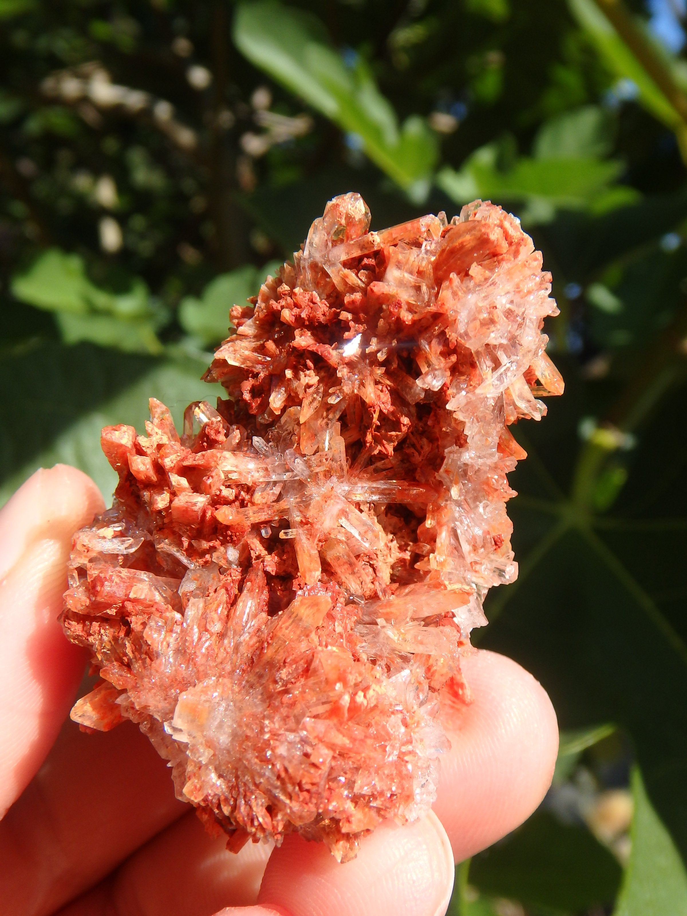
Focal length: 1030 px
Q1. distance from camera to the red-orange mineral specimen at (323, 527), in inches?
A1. about 3.6 inches

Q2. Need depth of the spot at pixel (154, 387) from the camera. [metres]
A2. about 0.131 metres

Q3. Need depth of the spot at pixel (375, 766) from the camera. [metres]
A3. about 0.088 metres

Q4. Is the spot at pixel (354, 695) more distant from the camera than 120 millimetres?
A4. no

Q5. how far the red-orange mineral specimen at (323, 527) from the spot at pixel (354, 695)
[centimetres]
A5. about 1.5 centimetres

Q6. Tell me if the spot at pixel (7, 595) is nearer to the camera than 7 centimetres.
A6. no

